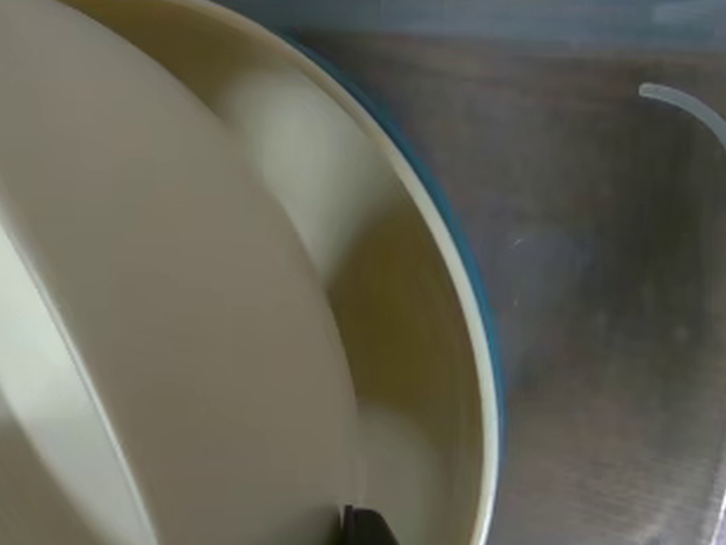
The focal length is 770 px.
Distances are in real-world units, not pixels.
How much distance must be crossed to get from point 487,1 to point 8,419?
15.6 cm

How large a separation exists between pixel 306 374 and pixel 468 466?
0.198ft

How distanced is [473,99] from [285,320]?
13.1 centimetres

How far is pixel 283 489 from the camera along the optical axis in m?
0.081

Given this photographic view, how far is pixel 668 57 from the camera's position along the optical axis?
0.632ft

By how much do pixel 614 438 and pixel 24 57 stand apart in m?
0.184

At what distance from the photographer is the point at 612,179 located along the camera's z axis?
201 millimetres

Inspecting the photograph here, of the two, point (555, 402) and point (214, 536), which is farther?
point (555, 402)

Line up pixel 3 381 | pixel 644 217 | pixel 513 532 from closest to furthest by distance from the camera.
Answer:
pixel 3 381 < pixel 644 217 < pixel 513 532

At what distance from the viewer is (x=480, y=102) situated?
205mm

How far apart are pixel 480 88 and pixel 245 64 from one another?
84 mm

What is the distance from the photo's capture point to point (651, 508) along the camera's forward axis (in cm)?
21.5

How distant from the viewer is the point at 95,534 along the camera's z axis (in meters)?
0.164

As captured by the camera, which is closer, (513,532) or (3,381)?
(3,381)

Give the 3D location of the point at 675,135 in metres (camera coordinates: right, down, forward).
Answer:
(0.074, -0.033, 0.196)

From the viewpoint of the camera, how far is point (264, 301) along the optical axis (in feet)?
0.289

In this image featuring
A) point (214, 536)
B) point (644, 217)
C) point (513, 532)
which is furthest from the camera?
point (513, 532)

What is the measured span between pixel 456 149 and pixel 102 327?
0.513 ft

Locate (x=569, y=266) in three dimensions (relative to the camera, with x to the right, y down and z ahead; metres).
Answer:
(0.053, -0.001, 0.208)

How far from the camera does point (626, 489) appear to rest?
0.707 feet

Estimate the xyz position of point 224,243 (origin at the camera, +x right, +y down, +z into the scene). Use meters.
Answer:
(-0.016, -0.003, 0.086)

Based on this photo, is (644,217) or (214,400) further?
(644,217)

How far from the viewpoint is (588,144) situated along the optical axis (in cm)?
20.1
